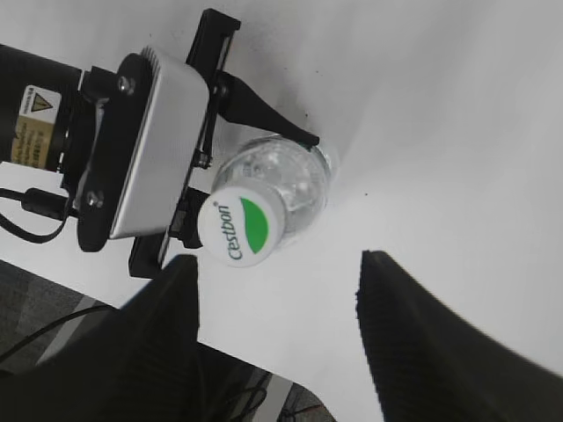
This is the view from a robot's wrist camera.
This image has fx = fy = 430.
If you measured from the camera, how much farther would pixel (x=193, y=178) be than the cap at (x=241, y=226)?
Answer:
183 millimeters
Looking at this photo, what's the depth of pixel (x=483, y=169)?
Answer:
307 millimeters
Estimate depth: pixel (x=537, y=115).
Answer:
296 millimeters
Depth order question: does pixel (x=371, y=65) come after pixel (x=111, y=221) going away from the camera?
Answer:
Yes
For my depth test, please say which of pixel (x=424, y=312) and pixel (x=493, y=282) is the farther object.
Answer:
Pixel (x=493, y=282)
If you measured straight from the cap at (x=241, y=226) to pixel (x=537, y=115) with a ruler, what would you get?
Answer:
243 millimeters
